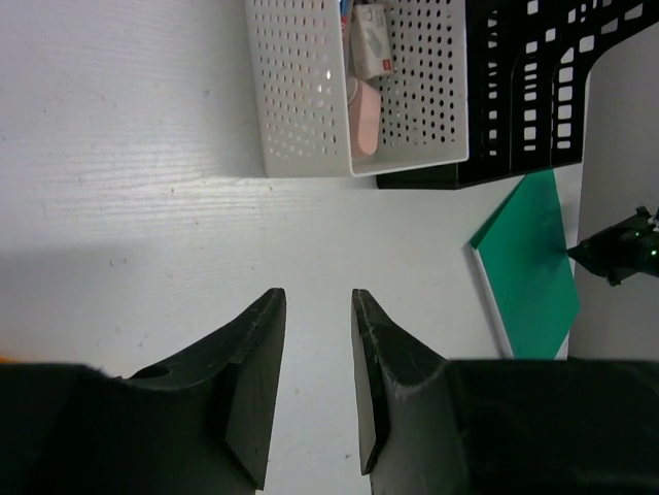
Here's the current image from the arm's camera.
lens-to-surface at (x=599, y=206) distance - 740 millimetres
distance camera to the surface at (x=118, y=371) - 262 millimetres
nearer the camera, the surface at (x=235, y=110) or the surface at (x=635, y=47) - The surface at (x=235, y=110)
